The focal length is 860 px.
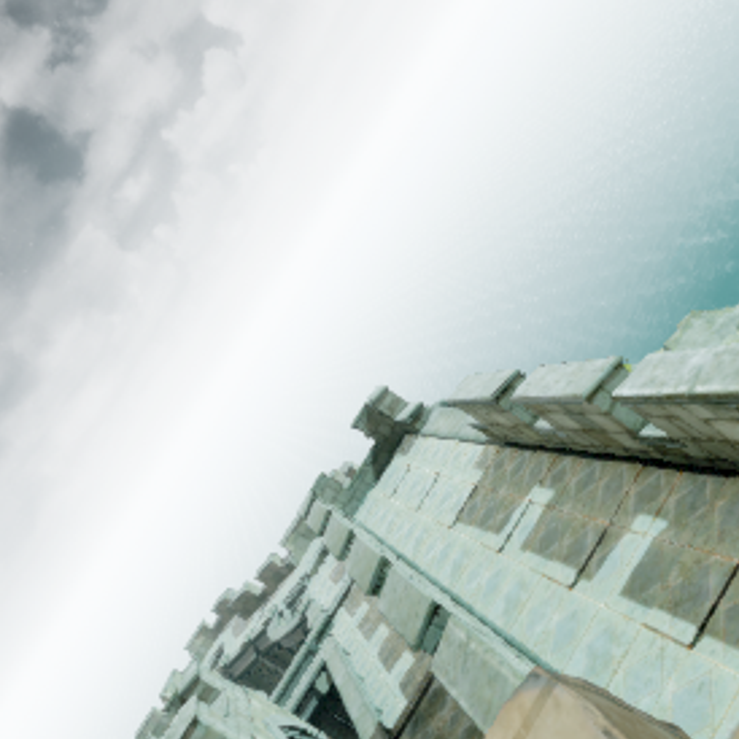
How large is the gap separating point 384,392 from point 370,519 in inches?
134

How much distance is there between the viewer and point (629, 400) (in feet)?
28.8

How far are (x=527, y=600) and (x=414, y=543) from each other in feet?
18.9

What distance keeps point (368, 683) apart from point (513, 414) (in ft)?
63.2

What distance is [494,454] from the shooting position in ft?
51.9

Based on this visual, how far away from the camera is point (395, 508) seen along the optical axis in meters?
19.7

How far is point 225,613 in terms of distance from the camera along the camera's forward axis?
2326 inches

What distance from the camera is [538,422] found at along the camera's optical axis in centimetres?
1309

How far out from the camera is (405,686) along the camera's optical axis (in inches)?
1038

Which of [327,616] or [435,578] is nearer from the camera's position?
[435,578]

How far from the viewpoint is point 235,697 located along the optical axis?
20625 mm

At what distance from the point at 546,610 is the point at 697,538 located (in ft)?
8.31

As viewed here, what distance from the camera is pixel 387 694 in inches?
1073

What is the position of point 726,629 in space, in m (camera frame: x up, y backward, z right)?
(-2.31, -7.70, 3.11)

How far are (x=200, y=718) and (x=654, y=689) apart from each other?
12.3m

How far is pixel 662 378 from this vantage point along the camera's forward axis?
8.41m

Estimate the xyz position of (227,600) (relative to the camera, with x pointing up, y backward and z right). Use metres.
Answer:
(-15.86, -57.96, -9.80)

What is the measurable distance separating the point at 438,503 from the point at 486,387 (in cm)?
426

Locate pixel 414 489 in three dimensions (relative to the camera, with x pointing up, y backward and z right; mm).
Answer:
(-2736, -19305, 937)
